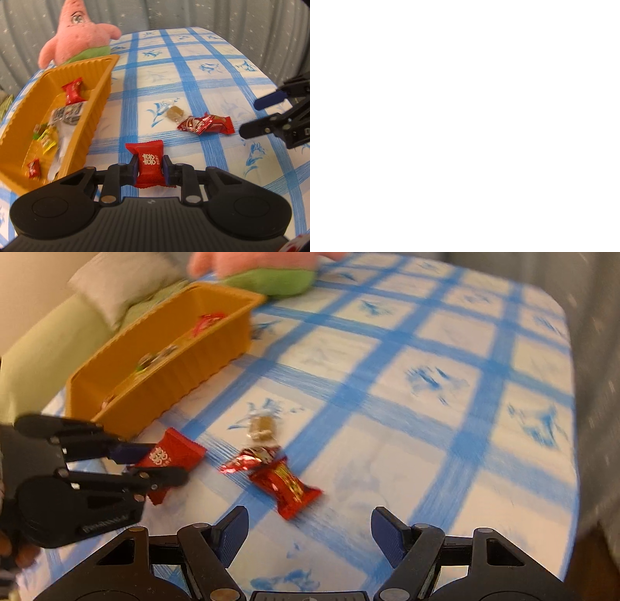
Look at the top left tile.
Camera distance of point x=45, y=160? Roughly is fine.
It's 20cm away.

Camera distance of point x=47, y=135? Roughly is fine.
It's 21cm away.

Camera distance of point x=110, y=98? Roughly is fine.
It's 27cm away.

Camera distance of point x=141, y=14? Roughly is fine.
It's 48cm away.

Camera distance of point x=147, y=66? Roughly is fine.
It's 32cm away.

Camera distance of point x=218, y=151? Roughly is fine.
It's 18cm away.

